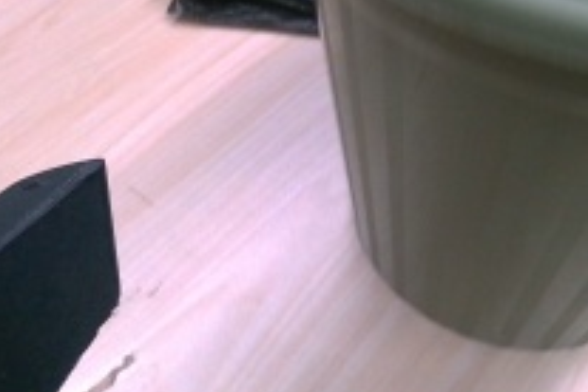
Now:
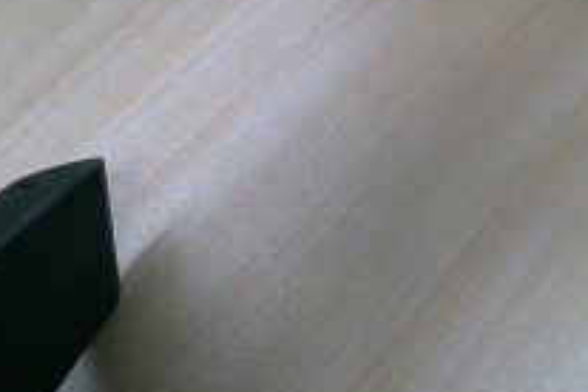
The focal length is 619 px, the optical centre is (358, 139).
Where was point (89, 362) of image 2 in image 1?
out of view
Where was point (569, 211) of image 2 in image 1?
out of view
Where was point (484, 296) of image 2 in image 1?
out of view
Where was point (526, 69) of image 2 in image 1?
[421, 383]
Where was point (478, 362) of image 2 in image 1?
out of view
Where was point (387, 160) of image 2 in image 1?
out of view
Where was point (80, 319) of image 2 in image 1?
on the gripper
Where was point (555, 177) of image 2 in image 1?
out of view
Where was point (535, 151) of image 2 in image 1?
out of view
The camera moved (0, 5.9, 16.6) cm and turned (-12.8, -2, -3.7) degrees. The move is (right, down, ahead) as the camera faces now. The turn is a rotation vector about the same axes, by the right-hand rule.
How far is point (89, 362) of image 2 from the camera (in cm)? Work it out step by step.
In image 1: out of view, so can't triangulate
Depth: about 9.4 cm
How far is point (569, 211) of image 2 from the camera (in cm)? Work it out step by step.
In image 1: out of view, so can't triangulate
Depth: about 10.5 cm
